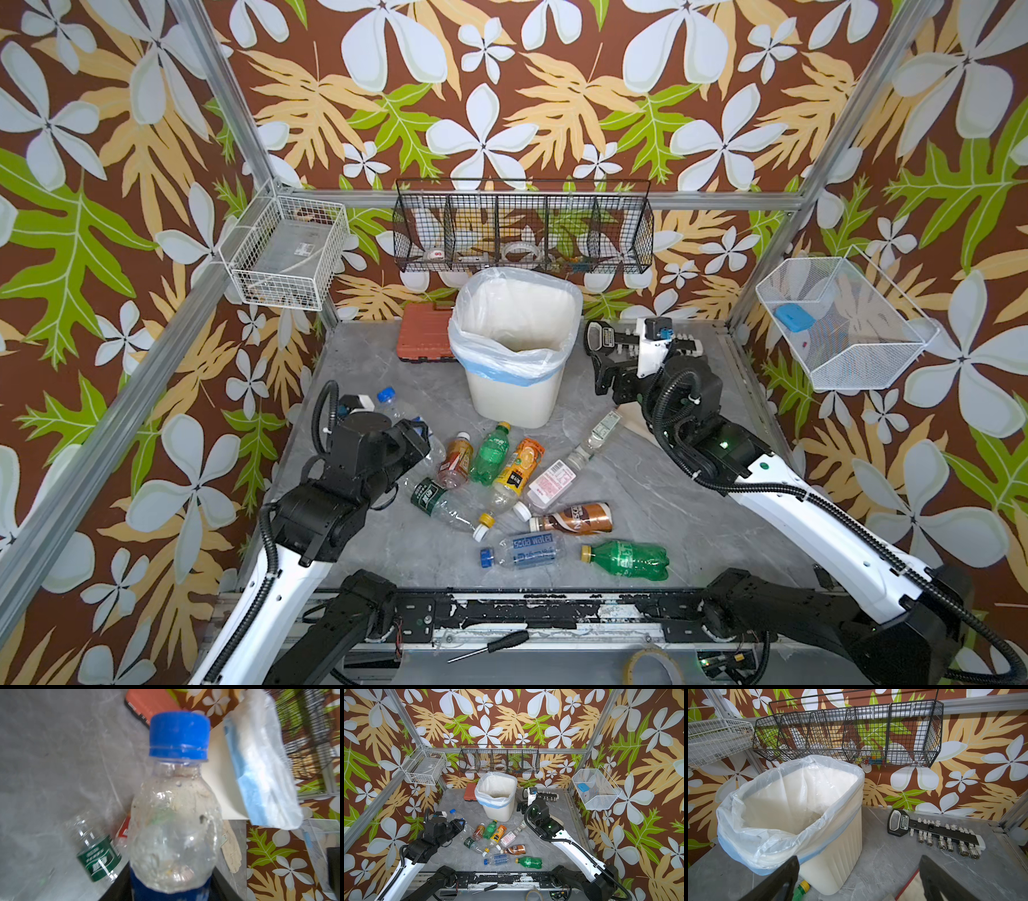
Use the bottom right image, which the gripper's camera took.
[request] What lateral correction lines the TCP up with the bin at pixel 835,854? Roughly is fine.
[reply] 4 cm left.
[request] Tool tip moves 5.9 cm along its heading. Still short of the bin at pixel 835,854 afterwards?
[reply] Yes.
